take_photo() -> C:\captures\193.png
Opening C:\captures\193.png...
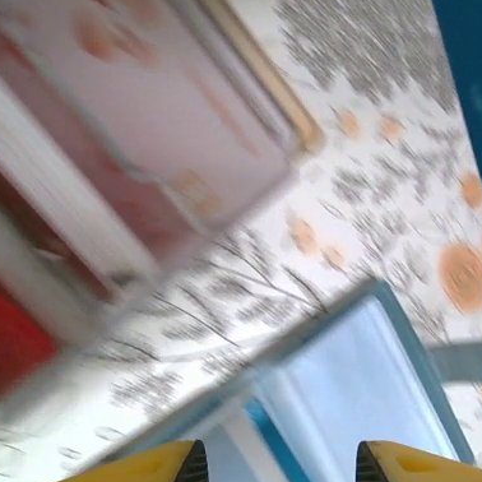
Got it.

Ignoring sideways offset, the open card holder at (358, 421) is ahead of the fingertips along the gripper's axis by 0.10 m.
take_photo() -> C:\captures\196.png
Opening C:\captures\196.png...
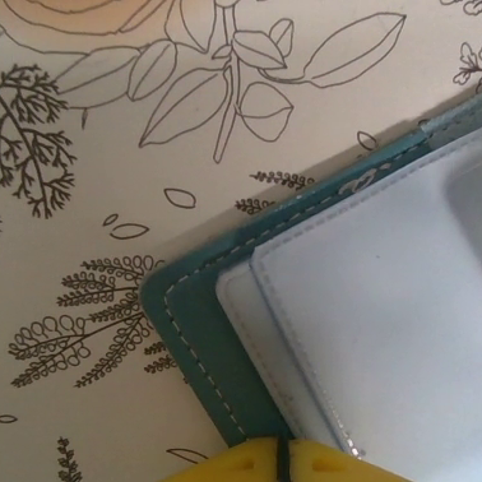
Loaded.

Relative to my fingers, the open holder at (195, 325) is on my left.
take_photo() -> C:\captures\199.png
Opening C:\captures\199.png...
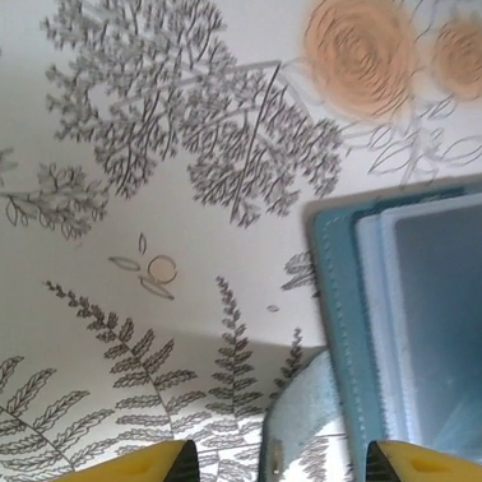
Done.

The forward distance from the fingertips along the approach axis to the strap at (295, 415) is 0.05 m.
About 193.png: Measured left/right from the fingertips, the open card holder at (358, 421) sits 0.04 m right.
